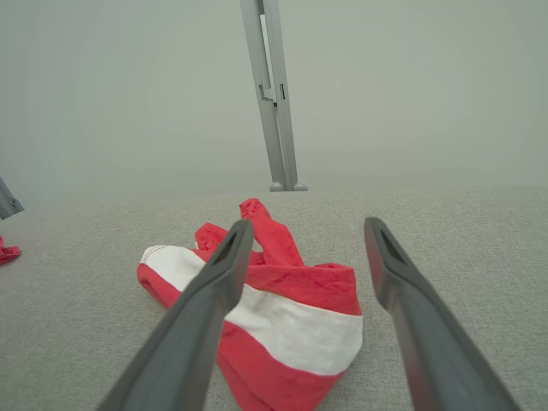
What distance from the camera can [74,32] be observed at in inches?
28.13

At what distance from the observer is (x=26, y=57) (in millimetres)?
776

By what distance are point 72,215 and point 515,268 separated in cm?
66.1

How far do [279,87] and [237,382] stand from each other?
619mm

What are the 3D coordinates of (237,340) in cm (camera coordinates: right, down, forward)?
(-2.5, 9.7, 20.4)

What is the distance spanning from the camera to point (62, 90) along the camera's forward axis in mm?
805

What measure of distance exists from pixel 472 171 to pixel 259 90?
0.563m

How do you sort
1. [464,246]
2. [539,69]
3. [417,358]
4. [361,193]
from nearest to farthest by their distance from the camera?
1. [417,358]
2. [464,246]
3. [361,193]
4. [539,69]

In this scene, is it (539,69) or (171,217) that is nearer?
(171,217)

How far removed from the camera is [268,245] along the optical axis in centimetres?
21.6

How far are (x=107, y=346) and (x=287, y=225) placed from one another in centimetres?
23.0

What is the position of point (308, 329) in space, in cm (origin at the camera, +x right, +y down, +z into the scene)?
(2.2, 7.9, 17.7)

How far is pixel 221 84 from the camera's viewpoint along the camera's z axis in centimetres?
70.0

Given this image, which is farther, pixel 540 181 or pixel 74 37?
pixel 74 37

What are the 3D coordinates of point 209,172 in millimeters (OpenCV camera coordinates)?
(-184, -97, 838)

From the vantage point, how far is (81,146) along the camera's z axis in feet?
2.920

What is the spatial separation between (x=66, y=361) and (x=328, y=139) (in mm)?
628

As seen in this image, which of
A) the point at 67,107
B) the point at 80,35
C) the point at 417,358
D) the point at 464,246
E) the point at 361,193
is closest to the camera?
the point at 417,358

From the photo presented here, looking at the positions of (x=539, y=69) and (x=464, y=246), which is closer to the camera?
(x=464, y=246)

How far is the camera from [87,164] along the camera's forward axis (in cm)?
92.1

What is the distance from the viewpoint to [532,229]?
0.307 m

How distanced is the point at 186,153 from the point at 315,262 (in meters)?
0.627

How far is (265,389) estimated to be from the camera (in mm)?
176
